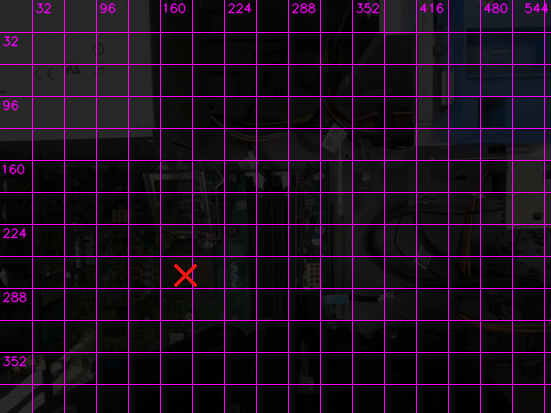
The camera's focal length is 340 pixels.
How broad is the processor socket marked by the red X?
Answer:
About 3.9 cm.
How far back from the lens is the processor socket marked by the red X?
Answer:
About 28.6 cm.
